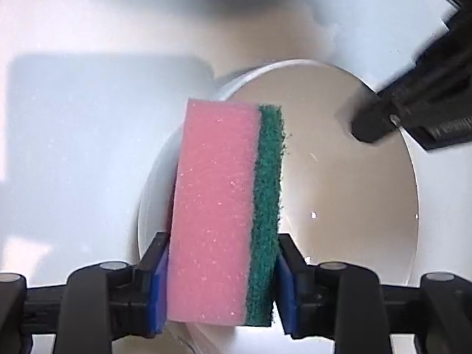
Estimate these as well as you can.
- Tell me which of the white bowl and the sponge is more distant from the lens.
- The more distant is the white bowl.
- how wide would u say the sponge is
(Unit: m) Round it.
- I'd put it at 0.03m.
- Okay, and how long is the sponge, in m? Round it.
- Around 0.06m long.
